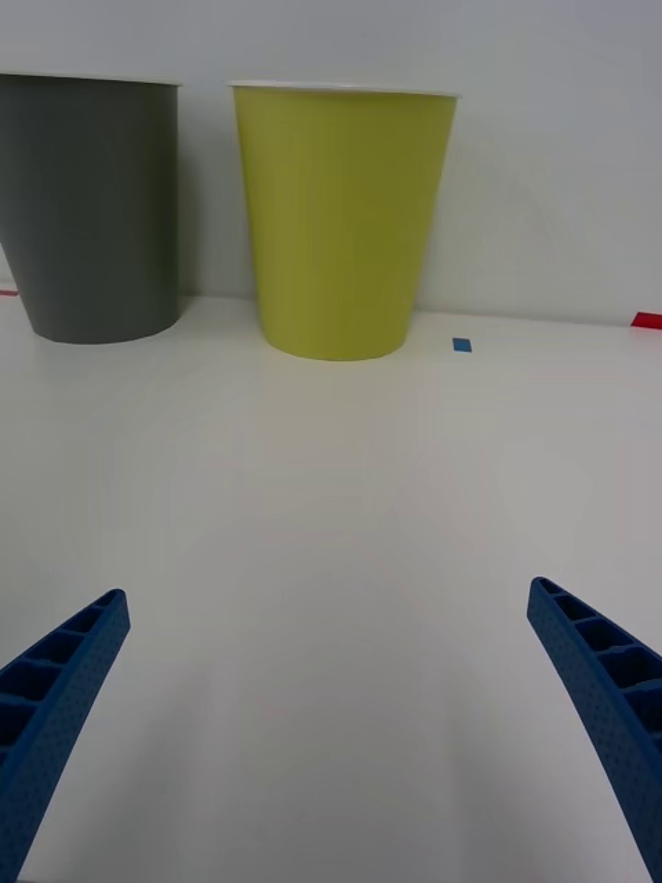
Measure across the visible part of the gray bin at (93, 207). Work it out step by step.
Actual size ≈ 23.3 cm
Edge pixels: (90, 79), (90, 344)
Size in the image = 344 - 79 = 265 px
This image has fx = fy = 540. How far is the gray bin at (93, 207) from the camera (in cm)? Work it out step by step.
Depth = focal length · actual size / size in the image = 540 · 23.3 / 265 = 47.5 cm
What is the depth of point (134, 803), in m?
0.20
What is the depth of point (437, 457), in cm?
40.1
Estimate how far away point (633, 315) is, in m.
0.68
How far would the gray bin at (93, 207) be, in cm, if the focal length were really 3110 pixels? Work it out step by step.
Depth = focal length · actual size / size in the image = 3110 · 23.3 / 265 = 273.4 cm
